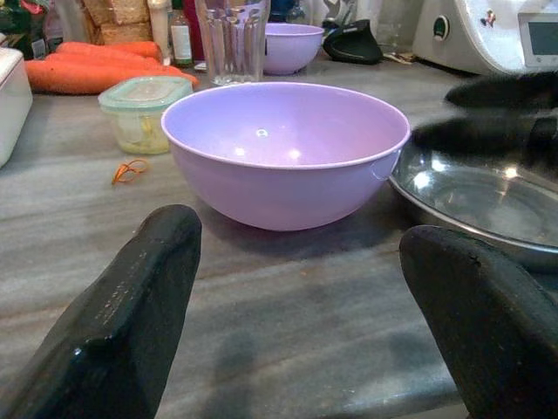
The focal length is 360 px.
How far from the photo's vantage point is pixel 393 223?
220mm

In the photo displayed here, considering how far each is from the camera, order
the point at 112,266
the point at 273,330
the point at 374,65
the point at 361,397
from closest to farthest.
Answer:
the point at 112,266 → the point at 361,397 → the point at 273,330 → the point at 374,65

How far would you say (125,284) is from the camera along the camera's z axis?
2.48 inches

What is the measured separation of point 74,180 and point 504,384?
28.0 cm

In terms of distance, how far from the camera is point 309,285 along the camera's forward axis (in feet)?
0.57

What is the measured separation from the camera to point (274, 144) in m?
0.27

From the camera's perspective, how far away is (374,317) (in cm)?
15.9

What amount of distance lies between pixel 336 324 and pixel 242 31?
31.7 cm

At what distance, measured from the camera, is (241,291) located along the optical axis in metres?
0.17

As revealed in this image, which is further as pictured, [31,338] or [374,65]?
[374,65]

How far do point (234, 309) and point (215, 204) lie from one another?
0.180 feet

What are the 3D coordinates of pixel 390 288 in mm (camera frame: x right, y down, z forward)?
(53, 39, 174)

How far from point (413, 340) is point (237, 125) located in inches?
7.17

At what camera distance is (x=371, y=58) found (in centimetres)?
63.1

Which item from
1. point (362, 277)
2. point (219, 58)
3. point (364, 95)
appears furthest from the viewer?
point (219, 58)

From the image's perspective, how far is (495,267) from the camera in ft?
0.23

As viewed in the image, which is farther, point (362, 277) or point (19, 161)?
point (19, 161)

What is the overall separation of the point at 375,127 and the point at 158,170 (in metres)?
0.17

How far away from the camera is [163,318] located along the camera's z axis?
71 millimetres

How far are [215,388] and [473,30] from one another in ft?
1.89

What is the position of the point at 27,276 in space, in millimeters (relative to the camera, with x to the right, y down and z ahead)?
(-128, 34, 177)

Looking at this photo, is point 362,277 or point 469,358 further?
point 362,277

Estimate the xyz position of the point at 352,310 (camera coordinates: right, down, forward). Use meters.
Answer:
(0.032, 0.047, 0.162)
